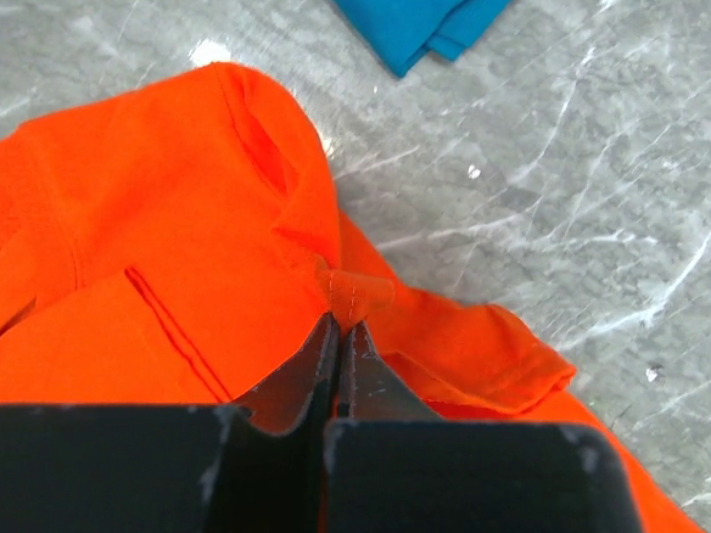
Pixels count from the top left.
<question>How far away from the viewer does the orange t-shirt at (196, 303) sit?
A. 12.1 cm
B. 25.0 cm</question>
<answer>B.</answer>
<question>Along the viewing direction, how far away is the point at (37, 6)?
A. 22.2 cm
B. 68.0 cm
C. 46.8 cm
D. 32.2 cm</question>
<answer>A.</answer>
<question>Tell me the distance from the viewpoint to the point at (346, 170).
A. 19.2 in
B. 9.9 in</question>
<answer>B.</answer>
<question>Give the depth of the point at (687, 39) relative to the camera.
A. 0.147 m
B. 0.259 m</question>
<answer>B.</answer>
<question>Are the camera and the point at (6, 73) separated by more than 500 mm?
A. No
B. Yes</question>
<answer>A.</answer>
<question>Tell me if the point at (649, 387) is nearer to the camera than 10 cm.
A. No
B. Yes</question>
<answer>A.</answer>
